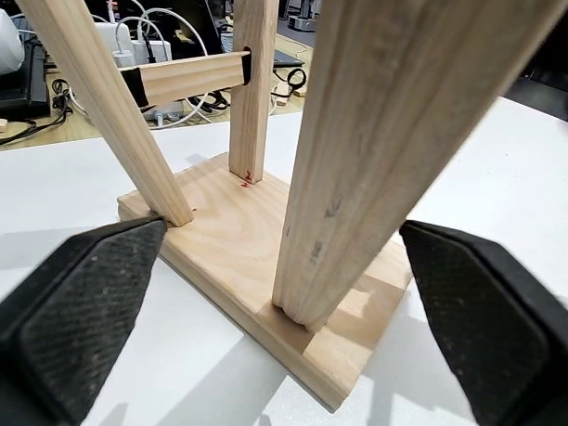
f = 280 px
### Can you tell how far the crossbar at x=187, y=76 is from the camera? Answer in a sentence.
As far as I can tell, the crossbar at x=187, y=76 is 18 cm from the camera.

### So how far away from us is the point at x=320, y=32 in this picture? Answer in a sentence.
The picture puts the point at x=320, y=32 at a depth of 5 cm.

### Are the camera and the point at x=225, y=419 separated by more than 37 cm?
no

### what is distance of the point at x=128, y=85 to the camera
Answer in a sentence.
The range from the camera to the point at x=128, y=85 is 16 cm.

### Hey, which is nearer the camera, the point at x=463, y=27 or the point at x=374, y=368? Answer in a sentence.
The point at x=463, y=27 and the point at x=374, y=368 differ in depth, and the closer of them is the point at x=463, y=27.

